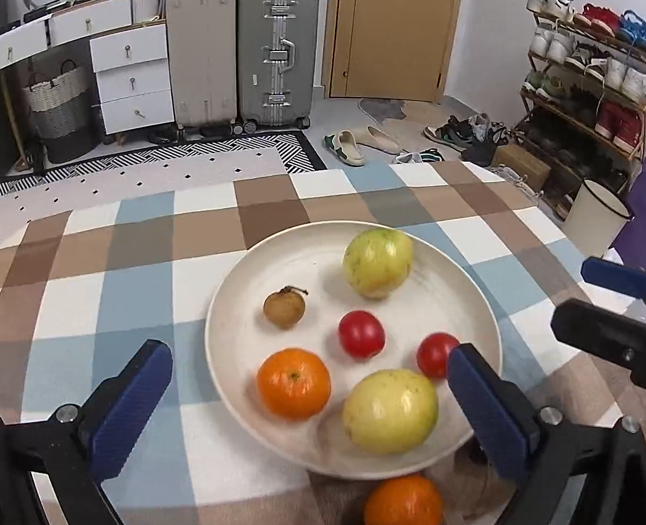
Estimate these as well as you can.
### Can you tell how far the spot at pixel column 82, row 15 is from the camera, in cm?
About 91.8 centimetres.

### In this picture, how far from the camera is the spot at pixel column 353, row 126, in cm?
About 194.7 centimetres.

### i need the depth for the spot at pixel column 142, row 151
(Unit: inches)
About 61.0 inches.

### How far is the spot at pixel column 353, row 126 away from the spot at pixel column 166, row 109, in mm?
About 1130 millimetres.

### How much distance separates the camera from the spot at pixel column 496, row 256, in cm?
About 36.2 centimetres.

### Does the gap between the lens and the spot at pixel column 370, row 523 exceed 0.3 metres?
No.

